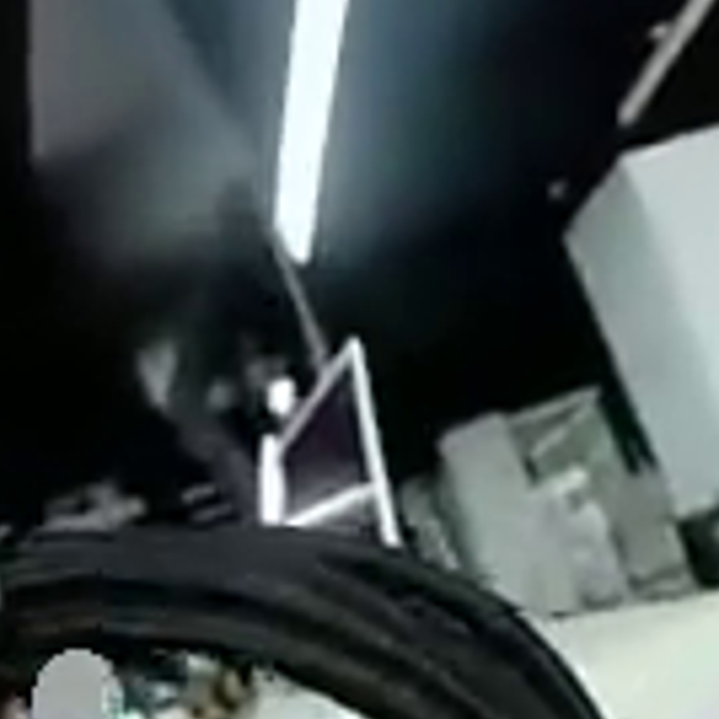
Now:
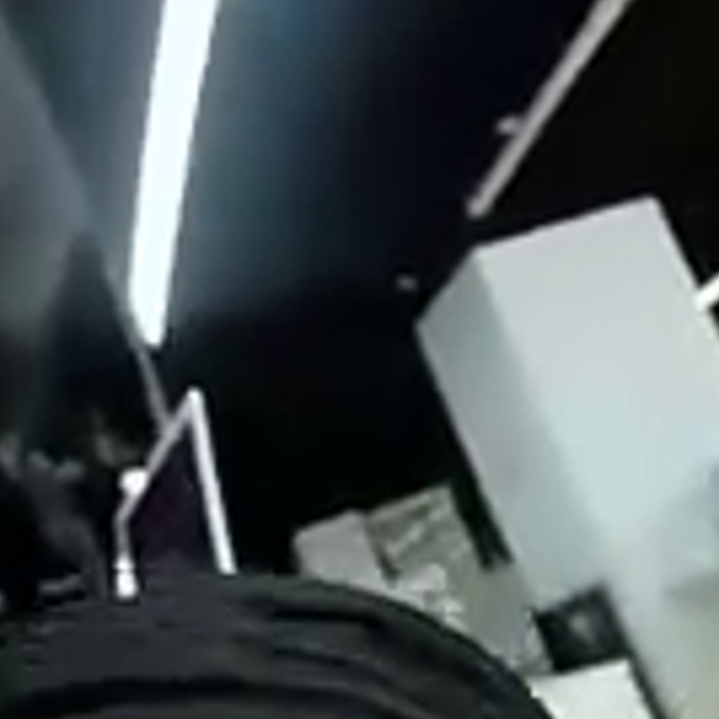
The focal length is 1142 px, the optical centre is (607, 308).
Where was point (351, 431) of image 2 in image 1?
[498, 334]
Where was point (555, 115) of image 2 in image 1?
[705, 20]
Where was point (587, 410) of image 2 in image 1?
out of view
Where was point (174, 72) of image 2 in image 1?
out of view
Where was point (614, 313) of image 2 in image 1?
out of view
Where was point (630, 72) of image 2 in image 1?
out of view
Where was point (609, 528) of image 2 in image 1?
out of view
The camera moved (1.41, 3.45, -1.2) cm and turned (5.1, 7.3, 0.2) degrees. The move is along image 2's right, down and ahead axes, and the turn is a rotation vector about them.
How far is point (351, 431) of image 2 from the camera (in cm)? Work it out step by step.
Match in image 1: (498, 334)
Lens distortion: small
Without the rotation = (498, 334) rotated by (-5.1, -7.3, -0.2) degrees = (348, 439)
Disparity in y = 439 - 431 = 8 px, too small to triangulate
Depth ≈ 568.3 cm
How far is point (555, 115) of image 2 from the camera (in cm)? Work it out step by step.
Match in image 1: (705, 20)
Lens distortion: too large to triangulate
Depth ≈ 444.1 cm
